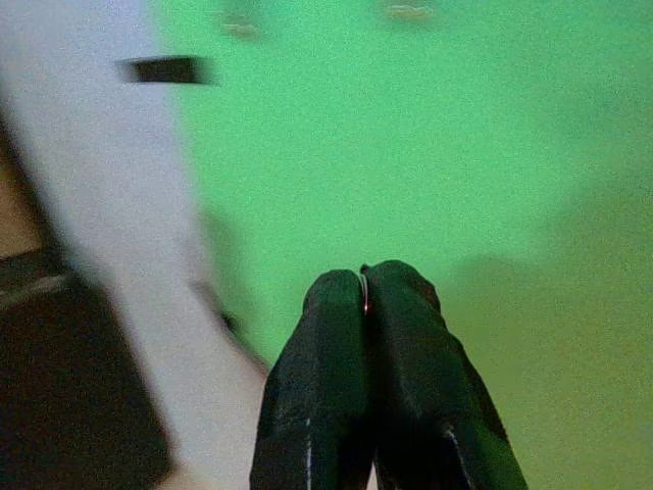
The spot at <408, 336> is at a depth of 2.7 inches.
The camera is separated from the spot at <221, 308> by 16.5 inches.
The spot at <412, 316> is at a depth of 2.9 inches.
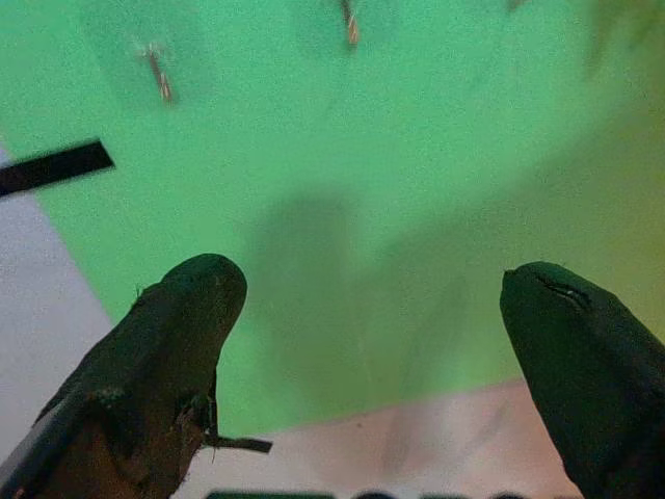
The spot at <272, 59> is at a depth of 8.1 inches.
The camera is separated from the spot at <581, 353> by 2.8 inches.
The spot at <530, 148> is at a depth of 9.6 inches.
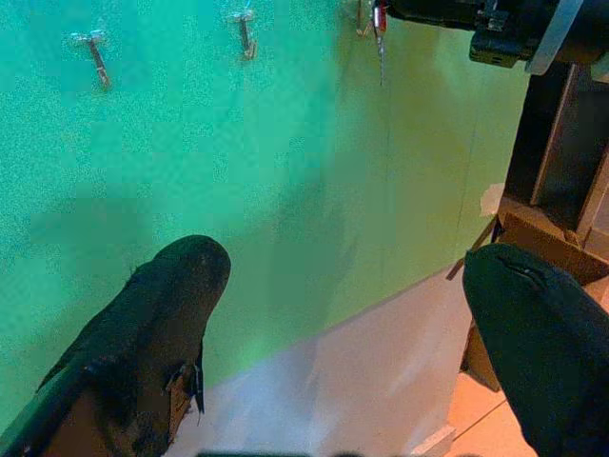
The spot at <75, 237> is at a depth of 9.2 inches.
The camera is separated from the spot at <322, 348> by 16.8 inches.
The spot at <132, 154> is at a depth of 9.2 inches.
